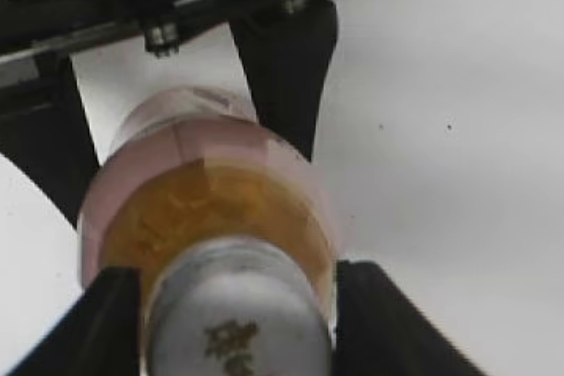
The cap seen at [239, 346] sits 0.7 cm from the gripper's fingertips.
